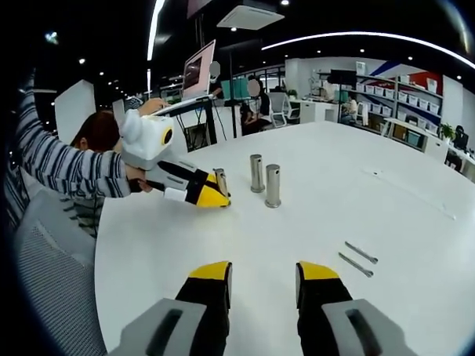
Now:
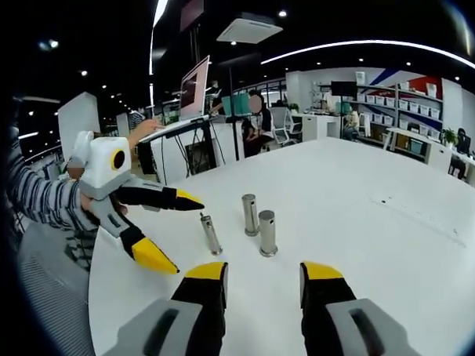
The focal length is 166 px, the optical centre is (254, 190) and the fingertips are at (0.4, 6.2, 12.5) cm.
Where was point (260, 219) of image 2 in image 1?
[267, 171]
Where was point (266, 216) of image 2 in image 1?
[272, 168]
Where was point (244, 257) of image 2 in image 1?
[251, 210]
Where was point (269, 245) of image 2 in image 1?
[274, 197]
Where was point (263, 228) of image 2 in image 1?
[268, 181]
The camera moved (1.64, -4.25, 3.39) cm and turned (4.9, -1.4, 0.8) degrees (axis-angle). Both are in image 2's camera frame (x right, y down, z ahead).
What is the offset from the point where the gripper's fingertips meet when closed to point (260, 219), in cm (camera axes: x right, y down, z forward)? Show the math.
In image 1: (267, 171)
Lens distortion: small
Without the rotation = (267, 171) rotated by (-4.9, 1.4, -0.8) degrees = (271, 185)
Disparity in y = 185 - 219 = -34 px
Pixels from centre = 185 - 190 = -5 px
Depth = (focal length * move down - pixels from centre * move ahead) / disparity = (166 * (-4.25) - (-5) * 3.39) / (-34) = (-705.5 - (-16.95)) / (-34) = -688.55 / (-34) = 20.3 cm
Right of the camera = (x - centre x) * depth / focal length = (260 - 254) * 20.3 / 166 = 0.7 cm
Down from the camera = (y - centre y) * depth / focal length = (219 - 190) * 20.3 / 166 = 3.5 cm
From the fingertips = (right, down, depth) - fingertips = (0.7, 3.5, 20.3) - (0.4, 6.2, 12.5) = (0.3, -2.7, 7.8) cm
Between the fingers? no
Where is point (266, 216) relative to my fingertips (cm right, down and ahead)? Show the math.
In image 1: (272, 168)
Lens distortion: small
Without the rotation = (272, 168) rotated by (-4.9, 1.4, -0.8) degrees = (276, 182)
Disparity in y = 182 - 216 = -34 px
Pixels from centre = 182 - 190 = -8 px
Depth = (focal length * move down - pixels from centre * move ahead) / disparity = (166 * (-4.25) - (-8) * 3.39) / (-34) = (-705.5 - (-27.12)) / (-34) = -678.38 / (-34) = 20.0 cm
Right of the camera = (x - centre x) * depth / focal length = (266 - 254) * 20.0 / 166 = 1.4 cm
Down from the camera = (y - centre y) * depth / focal length = (216 - 190) * 20.0 / 166 = 3.1 cm
From the fingertips = (right, down, depth) - fingertips = (1.4, 3.1, 20.0) - (0.4, 6.2, 12.5) = (1.0, -3.1, 7.5) cm
Between the fingers? no
